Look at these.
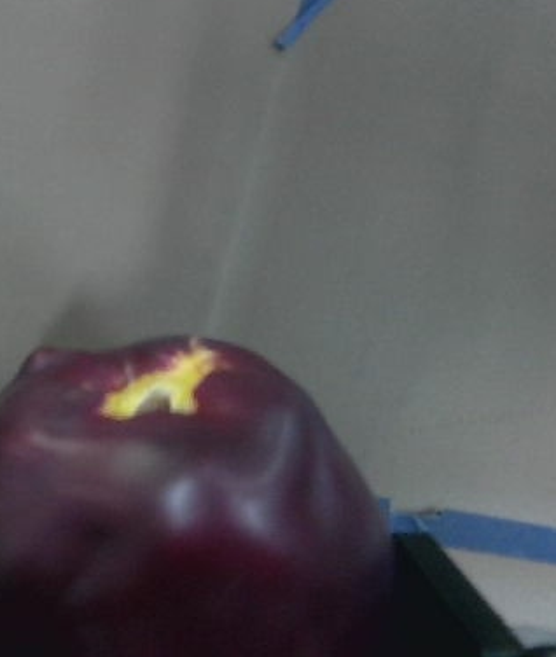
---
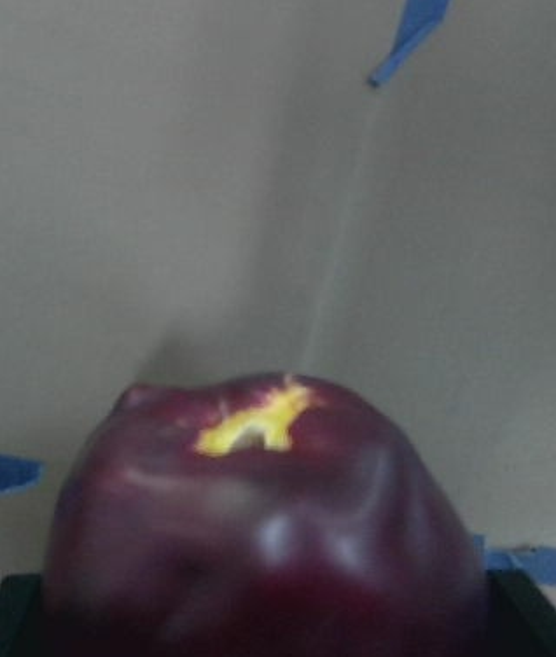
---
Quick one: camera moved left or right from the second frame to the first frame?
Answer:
Right.
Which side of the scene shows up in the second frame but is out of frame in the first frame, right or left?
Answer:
Left.
